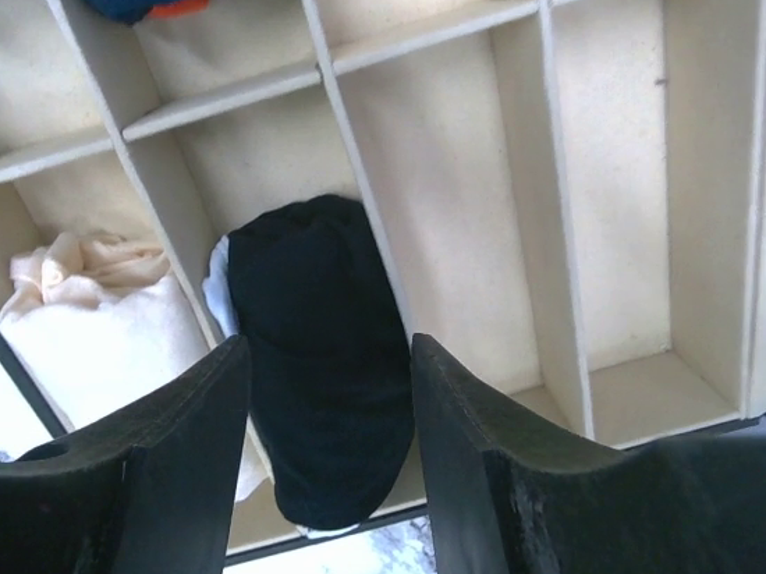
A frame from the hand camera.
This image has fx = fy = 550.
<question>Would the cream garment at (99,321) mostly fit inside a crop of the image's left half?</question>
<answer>Yes</answer>
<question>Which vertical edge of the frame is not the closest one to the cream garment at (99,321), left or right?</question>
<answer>Right</answer>
